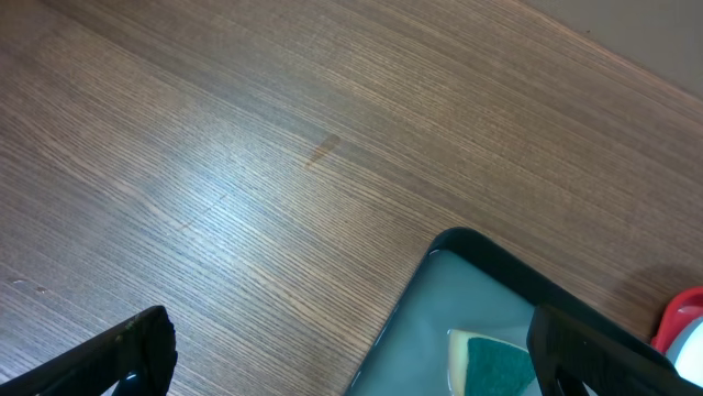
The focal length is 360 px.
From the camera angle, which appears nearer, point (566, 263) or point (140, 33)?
point (566, 263)

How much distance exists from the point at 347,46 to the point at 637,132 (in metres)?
0.287

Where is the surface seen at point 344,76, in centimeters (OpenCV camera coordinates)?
(-0.7, -10.9, 31.9)

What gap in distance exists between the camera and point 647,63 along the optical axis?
0.364 metres

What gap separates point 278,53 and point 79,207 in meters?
0.201

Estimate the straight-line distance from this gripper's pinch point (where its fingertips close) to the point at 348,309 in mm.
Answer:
169

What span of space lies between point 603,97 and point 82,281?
0.470m

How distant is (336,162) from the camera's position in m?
0.293

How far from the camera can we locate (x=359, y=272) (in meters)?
0.267

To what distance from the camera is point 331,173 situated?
0.949ft

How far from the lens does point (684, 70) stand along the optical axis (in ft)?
1.200

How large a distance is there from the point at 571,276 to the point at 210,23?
0.379m

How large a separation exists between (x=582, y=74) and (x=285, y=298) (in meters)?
0.351

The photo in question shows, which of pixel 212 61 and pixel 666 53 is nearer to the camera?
pixel 212 61

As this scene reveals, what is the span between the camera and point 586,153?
0.322 metres

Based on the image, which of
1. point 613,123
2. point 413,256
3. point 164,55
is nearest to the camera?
point 413,256

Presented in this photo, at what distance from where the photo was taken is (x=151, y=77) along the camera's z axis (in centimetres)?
29.8

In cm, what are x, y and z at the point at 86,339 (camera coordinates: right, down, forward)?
(-17.7, 9.4, 23.4)

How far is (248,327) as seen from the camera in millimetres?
247

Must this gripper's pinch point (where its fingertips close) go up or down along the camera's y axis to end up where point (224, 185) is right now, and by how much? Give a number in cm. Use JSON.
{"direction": "up", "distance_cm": 4.4}

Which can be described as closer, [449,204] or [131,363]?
[131,363]

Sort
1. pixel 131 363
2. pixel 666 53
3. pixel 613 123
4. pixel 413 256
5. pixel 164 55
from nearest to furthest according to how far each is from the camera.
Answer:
1. pixel 131 363
2. pixel 413 256
3. pixel 164 55
4. pixel 613 123
5. pixel 666 53

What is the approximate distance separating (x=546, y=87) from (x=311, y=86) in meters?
0.224

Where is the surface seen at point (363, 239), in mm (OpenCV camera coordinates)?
(8, 31, 276)

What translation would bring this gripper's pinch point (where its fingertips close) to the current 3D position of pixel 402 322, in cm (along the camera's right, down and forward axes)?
(3.7, 5.6, 16.1)

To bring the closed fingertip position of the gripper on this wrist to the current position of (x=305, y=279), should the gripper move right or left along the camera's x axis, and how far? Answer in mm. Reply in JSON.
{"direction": "left", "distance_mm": 33}

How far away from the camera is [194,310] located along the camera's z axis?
0.247 meters
